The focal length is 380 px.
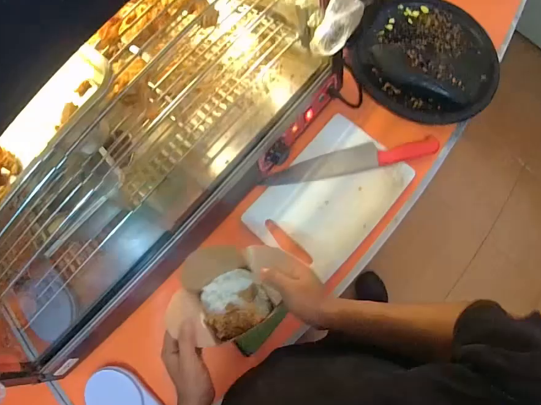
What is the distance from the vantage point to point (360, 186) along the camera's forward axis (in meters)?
0.717

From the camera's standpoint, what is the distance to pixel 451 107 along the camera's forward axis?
692 mm

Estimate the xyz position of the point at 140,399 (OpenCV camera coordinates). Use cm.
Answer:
(-23.2, 39.5, 63.4)

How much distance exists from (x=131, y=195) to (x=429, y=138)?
1.933 ft

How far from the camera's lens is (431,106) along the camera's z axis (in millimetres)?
703

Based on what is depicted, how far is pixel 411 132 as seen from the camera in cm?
71.3

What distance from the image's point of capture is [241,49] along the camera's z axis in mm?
663

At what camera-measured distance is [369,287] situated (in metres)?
1.408

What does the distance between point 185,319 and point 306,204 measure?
33.3cm

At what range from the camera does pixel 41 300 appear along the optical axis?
598mm

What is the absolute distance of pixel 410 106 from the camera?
713 millimetres

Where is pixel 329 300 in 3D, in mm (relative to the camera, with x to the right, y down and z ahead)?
(77, 123, 460)

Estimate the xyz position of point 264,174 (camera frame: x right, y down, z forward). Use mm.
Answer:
(-12, -53, 712)

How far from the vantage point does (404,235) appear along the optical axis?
139.2 centimetres
